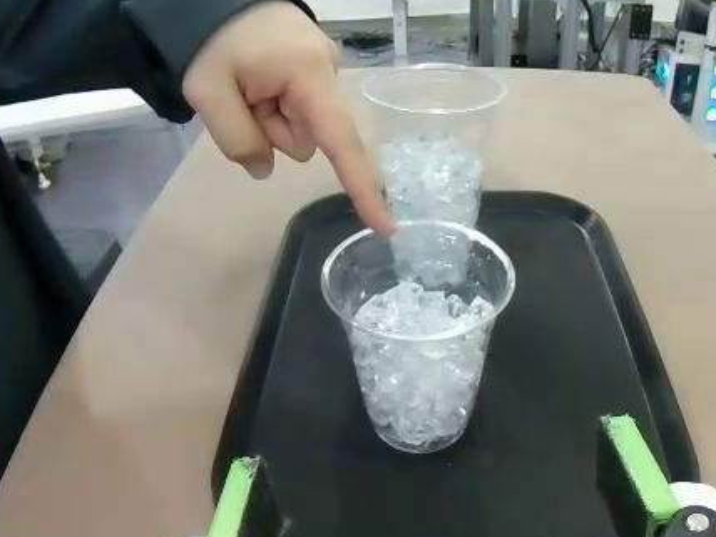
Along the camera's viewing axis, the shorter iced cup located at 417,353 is 26.6 cm out.
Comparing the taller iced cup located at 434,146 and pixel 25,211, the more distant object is pixel 25,211.
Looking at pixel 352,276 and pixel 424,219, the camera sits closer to pixel 352,276.
